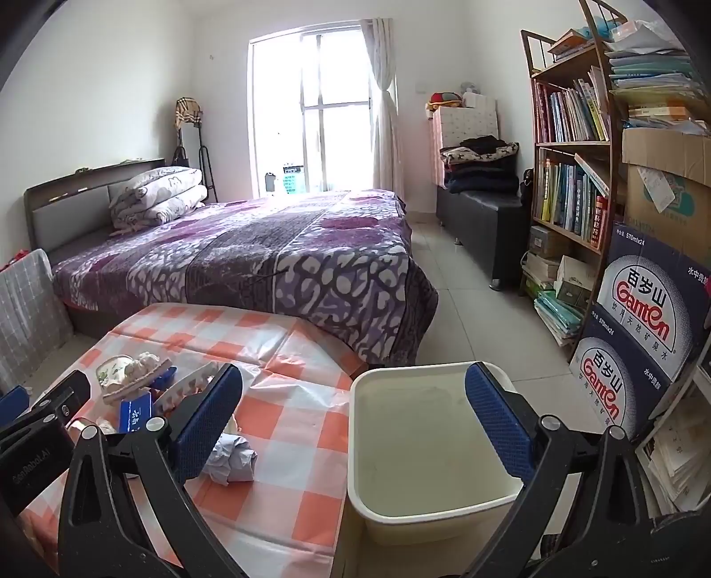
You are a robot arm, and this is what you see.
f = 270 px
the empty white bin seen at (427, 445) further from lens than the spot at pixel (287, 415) Yes.
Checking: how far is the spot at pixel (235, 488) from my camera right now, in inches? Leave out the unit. 8.3
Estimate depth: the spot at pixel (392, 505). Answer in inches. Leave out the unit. 13.9
